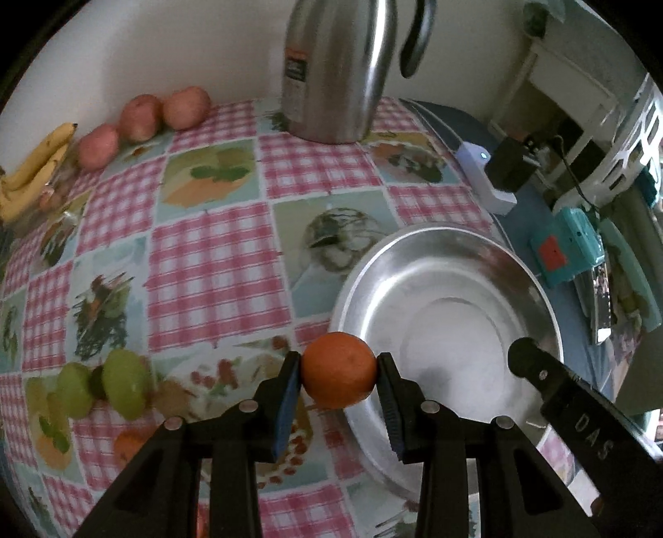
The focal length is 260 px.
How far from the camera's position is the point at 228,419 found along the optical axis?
0.072 metres

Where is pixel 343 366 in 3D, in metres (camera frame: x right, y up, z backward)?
(0.003, -0.032, -0.107)

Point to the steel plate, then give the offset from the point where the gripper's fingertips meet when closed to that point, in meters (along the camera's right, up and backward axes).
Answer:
(452, 265), offset (0.112, 0.060, -0.095)

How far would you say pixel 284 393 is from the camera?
8.8 cm

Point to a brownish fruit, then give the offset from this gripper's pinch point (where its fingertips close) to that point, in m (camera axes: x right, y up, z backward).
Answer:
[172, 393], offset (-0.114, -0.037, -0.011)

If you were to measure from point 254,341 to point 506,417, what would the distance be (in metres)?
0.166

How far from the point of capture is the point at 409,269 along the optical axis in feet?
0.706

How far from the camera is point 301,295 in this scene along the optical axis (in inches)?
7.86

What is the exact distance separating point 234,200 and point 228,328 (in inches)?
5.00

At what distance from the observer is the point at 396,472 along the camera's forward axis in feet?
0.441

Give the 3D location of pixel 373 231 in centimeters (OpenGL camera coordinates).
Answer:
(3.5, 5.6, -23.4)

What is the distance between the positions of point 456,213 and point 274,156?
21.9cm

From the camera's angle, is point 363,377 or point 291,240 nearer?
point 363,377

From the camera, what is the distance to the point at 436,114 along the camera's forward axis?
37.1 centimetres

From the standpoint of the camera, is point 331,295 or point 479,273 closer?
point 331,295

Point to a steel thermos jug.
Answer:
[336, 70]

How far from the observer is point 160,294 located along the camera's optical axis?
0.596 ft

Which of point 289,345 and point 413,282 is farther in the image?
point 413,282

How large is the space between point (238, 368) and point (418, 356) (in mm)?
140

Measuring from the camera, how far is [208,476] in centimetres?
13.4
